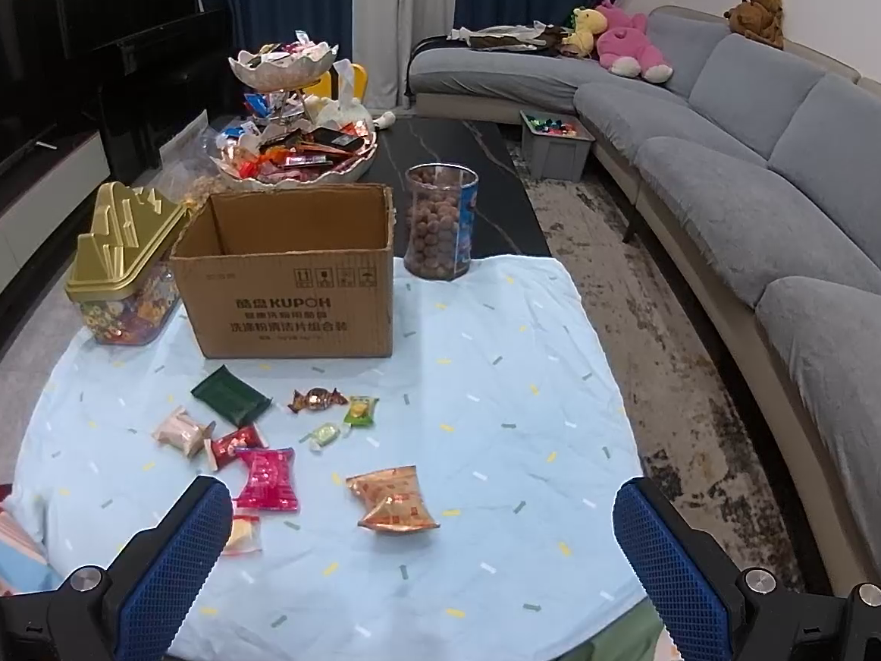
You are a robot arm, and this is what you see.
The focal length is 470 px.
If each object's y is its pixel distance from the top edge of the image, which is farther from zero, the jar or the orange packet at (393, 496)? The orange packet.
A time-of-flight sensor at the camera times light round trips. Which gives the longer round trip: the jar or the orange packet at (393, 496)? The jar.
